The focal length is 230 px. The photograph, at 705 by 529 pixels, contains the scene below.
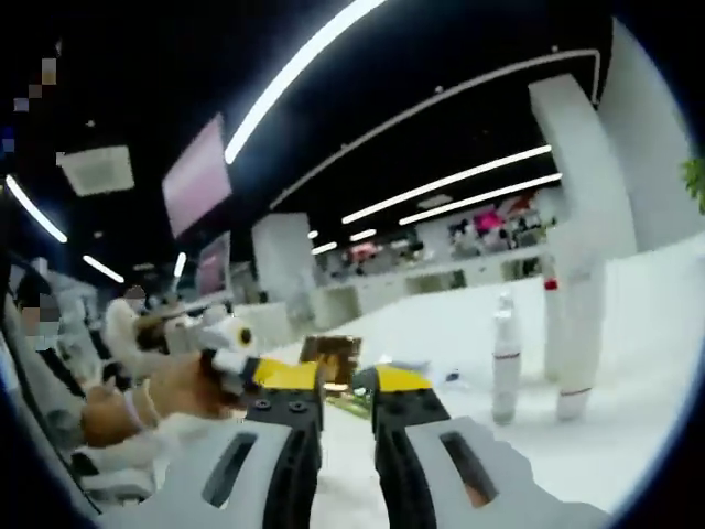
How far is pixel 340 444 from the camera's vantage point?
208mm

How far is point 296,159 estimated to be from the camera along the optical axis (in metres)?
3.295

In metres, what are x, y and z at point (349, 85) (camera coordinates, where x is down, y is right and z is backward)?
(-1.947, -0.002, -1.969)

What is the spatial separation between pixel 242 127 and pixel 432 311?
2.373 meters

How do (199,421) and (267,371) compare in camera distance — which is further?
(199,421)

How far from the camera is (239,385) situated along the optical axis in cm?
19.5

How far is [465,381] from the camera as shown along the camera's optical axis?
0.946 feet

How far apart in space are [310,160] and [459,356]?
360.3 cm

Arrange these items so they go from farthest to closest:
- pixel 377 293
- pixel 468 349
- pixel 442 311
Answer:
pixel 377 293 → pixel 442 311 → pixel 468 349

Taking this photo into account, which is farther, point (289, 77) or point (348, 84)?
point (348, 84)

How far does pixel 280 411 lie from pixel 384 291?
9.691 ft

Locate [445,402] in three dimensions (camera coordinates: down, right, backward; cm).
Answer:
(18.3, 12.7, -25.3)

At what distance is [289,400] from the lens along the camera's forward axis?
0.249ft

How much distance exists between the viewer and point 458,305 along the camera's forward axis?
74.0 centimetres

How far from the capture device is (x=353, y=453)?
187 millimetres

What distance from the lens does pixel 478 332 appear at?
0.460m

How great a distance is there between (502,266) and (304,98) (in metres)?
2.846
